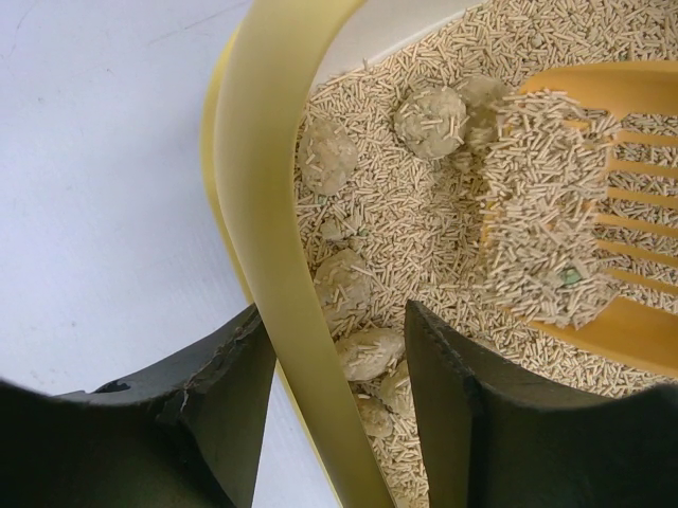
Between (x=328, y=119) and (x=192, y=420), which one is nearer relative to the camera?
(x=192, y=420)

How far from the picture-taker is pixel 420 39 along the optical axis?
0.645ft

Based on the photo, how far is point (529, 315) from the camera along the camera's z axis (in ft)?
0.659

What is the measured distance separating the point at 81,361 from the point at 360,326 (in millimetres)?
175

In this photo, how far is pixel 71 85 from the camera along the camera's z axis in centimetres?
21.5

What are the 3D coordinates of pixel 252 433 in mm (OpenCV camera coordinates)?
(-23, 47, 111)

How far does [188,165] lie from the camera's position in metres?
0.222

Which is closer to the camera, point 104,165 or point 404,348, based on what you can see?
point 404,348

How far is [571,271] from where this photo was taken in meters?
0.199

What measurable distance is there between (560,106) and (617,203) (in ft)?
0.191

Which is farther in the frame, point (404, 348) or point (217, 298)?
point (217, 298)

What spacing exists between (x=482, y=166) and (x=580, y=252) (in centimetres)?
6.3

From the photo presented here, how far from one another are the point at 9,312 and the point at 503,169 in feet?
0.934

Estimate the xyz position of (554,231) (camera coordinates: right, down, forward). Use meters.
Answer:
(0.103, -0.013, 0.198)

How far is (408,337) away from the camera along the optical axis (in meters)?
0.137

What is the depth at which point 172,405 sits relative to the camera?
0.199 feet

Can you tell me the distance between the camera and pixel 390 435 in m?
0.193
